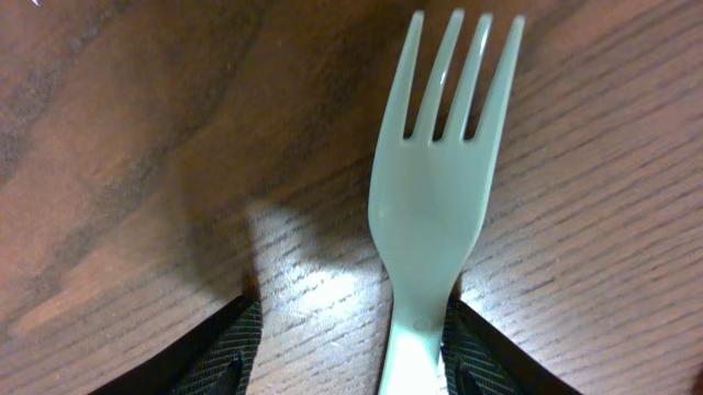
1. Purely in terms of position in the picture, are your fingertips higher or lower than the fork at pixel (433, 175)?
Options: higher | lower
lower
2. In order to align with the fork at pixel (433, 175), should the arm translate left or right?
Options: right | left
right
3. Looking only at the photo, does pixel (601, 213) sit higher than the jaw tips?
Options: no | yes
yes
